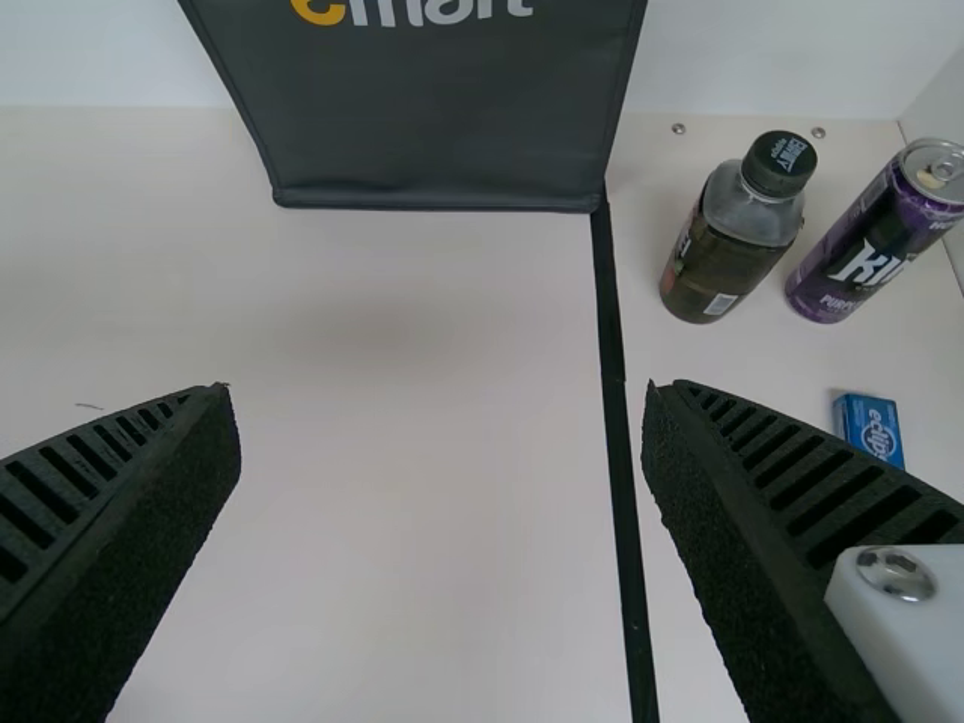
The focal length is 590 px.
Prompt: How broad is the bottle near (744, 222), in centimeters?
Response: 6.6 cm

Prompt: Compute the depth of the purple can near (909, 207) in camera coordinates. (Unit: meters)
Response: 0.374 m

